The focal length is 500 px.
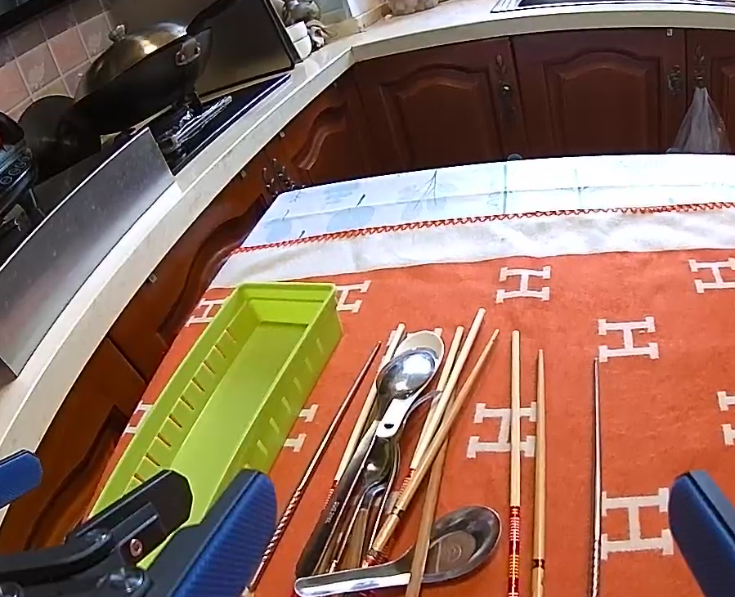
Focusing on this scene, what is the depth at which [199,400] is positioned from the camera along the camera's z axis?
1.420ft

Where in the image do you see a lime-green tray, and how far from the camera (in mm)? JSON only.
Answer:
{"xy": [226, 391], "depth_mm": 443}

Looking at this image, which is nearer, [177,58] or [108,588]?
[108,588]

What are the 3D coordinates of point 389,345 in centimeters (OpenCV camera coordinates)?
(1.8, 3.9, 41.5)

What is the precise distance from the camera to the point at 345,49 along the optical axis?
1.01 m

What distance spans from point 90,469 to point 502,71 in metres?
1.00

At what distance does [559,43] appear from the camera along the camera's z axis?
873mm

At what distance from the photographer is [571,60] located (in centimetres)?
88.8

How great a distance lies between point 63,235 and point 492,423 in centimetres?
49.5

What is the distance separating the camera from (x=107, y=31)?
1012mm

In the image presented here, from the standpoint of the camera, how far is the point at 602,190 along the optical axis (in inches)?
19.58

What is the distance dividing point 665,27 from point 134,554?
109.8cm

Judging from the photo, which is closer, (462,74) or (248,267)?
(248,267)

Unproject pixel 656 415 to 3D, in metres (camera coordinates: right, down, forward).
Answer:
(0.190, 0.078, 0.286)

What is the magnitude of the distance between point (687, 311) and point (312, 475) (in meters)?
0.32

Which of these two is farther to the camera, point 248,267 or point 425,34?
point 425,34

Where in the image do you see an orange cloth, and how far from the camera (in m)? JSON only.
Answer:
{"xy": [717, 342], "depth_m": 0.306}

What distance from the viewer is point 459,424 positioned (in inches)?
13.35

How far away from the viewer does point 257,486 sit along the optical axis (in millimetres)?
115
